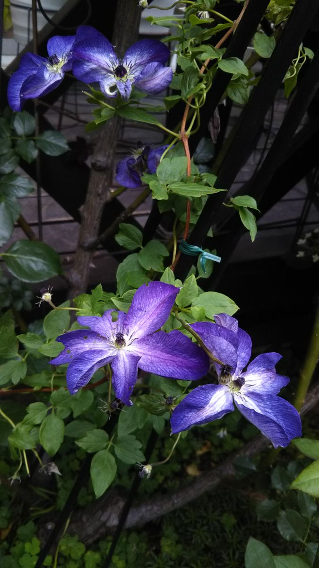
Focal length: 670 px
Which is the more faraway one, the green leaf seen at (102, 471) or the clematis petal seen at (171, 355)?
the green leaf
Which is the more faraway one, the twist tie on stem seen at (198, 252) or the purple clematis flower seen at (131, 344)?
the twist tie on stem
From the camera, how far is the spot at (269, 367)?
0.403 meters
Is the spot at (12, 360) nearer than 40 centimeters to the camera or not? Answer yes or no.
no
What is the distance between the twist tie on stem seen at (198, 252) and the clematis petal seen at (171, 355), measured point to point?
0.095 meters
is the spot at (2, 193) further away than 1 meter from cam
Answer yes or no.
no
